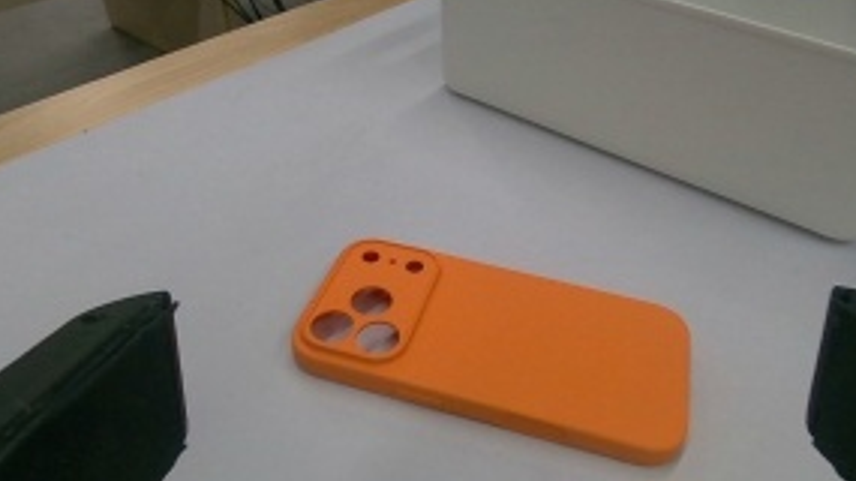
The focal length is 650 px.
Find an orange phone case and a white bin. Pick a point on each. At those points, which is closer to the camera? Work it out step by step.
Orange phone case: pixel (548, 356), depth: about 25.2 cm
White bin: pixel (779, 82), depth: about 29.4 cm
Compare the depths: 25.2 < 29.4
Closer to the camera: orange phone case
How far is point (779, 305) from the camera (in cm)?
29.2
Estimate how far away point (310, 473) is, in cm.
22.4
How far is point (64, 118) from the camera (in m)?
0.428
